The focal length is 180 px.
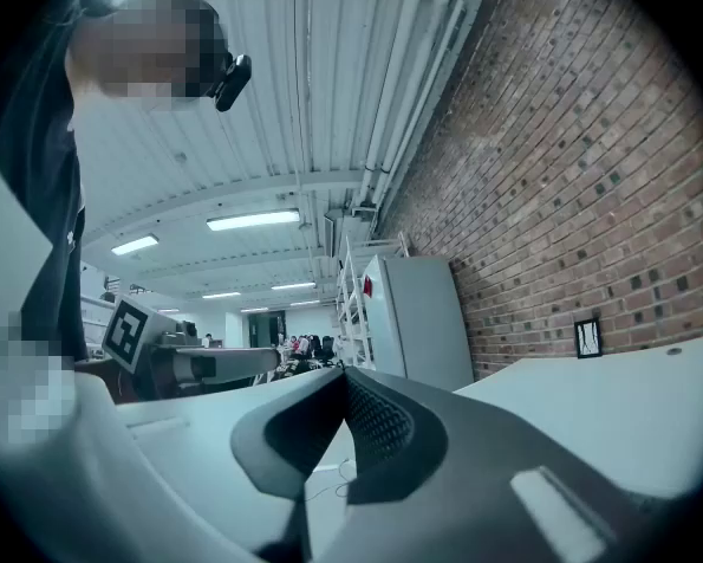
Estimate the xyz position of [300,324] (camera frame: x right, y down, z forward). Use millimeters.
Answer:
(-1282, 1094, 4330)

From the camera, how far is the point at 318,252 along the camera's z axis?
366.6 centimetres

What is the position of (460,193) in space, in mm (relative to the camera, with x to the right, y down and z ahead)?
(766, -615, 1072)

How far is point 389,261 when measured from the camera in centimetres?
116.1

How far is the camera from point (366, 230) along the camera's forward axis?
2.792 m

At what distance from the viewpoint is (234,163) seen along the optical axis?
159.9 cm

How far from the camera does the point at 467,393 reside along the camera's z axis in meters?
0.585

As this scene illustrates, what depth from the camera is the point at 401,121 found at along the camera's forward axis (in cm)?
112.5

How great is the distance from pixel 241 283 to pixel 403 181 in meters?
4.223

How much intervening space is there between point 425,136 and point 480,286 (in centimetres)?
133.7

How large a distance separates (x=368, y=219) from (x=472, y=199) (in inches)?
67.03

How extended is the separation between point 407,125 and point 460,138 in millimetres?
493

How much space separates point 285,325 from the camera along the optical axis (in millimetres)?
4251

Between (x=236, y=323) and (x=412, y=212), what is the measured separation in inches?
182.43

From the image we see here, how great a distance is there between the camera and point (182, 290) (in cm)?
381.1

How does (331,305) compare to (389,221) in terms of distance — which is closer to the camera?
(389,221)

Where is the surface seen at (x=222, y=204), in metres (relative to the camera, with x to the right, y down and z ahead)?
(-1.814, -1.099, 2.063)

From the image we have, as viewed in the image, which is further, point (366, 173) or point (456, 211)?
point (366, 173)

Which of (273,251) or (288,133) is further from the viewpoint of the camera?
(273,251)

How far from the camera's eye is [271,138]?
1.459 m

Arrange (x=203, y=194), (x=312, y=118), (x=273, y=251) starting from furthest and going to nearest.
(x=273, y=251) → (x=203, y=194) → (x=312, y=118)

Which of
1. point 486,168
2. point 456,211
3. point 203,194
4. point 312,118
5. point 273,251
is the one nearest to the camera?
point 486,168

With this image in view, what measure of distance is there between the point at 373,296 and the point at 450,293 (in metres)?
0.549
